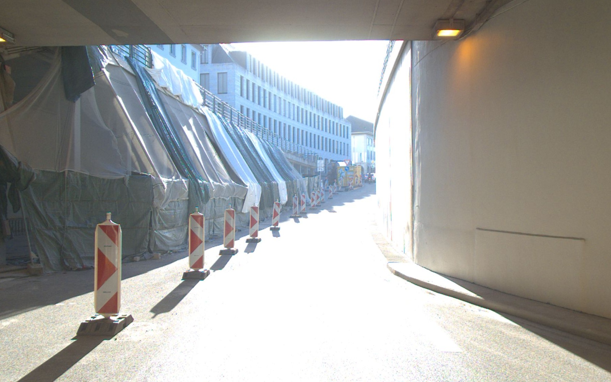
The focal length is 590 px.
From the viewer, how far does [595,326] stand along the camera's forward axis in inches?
271

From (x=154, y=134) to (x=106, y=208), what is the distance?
162 inches

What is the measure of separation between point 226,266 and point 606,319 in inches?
323

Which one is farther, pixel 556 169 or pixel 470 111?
pixel 470 111

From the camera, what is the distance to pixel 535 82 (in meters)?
8.64

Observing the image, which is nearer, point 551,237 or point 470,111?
point 551,237

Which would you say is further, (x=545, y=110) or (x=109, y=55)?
(x=109, y=55)

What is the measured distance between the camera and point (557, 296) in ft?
26.9

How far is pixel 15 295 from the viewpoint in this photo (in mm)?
9045

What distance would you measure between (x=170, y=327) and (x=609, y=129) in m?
5.90

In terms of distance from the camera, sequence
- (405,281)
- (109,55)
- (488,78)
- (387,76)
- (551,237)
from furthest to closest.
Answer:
(387,76)
(109,55)
(405,281)
(488,78)
(551,237)

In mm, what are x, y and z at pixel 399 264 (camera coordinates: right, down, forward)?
(2079, 1547, 12982)

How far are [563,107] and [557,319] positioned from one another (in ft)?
9.09

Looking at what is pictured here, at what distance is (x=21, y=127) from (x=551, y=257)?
34.3 ft

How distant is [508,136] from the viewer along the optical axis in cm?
930

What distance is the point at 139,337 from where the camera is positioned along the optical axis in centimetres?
647

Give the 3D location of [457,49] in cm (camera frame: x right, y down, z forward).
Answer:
(278, -248, 1076)

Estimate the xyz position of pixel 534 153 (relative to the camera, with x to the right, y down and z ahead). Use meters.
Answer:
(3.30, -0.52, 8.46)

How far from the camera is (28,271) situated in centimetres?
1156

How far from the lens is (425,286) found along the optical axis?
1050 cm

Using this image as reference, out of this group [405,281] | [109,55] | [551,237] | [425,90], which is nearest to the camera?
[551,237]

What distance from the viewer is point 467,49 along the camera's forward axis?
34.1 feet

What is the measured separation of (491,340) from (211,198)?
50.1ft
